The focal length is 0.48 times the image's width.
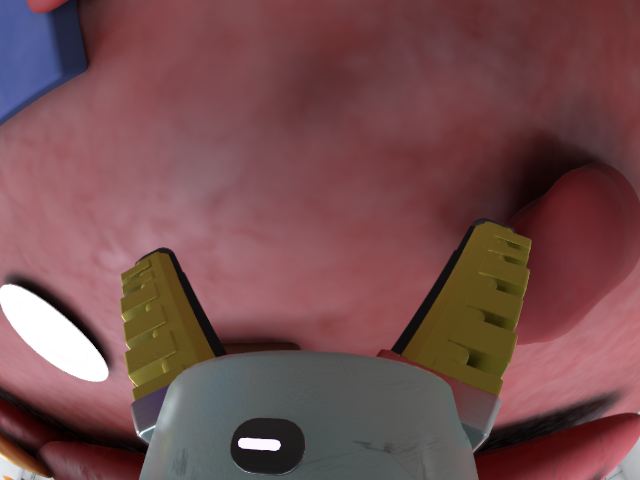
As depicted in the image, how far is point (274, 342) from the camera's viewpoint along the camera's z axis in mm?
252

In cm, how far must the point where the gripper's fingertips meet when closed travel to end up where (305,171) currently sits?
7.0

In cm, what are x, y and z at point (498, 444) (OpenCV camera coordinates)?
(40.2, 46.1, 50.4)

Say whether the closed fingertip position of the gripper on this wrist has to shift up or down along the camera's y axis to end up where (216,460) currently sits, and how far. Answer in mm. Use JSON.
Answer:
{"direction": "down", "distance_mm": 18}

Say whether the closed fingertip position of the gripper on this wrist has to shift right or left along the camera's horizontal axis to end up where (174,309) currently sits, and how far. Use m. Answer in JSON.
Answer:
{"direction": "left", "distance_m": 0.042}

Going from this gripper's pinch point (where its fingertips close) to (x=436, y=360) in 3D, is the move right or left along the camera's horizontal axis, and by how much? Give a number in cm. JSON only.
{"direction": "right", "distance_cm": 2.4}

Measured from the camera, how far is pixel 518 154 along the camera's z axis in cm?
15.7

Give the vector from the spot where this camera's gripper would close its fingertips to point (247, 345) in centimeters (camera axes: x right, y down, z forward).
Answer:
(-6.2, 8.1, 13.2)

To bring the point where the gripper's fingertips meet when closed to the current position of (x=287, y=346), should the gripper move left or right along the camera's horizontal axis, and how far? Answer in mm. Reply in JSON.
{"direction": "left", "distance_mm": 27}

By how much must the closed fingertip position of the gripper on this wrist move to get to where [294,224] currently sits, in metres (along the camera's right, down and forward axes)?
(-0.016, -0.019, 0.070)

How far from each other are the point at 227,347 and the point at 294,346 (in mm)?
60

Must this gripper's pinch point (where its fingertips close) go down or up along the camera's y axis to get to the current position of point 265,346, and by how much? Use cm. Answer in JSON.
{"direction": "down", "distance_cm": 8.0}

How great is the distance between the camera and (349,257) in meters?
0.202

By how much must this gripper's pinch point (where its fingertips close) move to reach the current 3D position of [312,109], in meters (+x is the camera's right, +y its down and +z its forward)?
(-0.004, -0.077, 0.030)

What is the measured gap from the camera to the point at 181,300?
3.37 inches

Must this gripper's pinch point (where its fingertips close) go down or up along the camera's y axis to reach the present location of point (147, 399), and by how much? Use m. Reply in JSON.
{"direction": "down", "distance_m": 0.025}

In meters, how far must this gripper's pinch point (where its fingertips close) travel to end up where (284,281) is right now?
0.101

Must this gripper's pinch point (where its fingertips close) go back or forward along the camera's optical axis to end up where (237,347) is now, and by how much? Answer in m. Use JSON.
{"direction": "forward", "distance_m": 0.131}
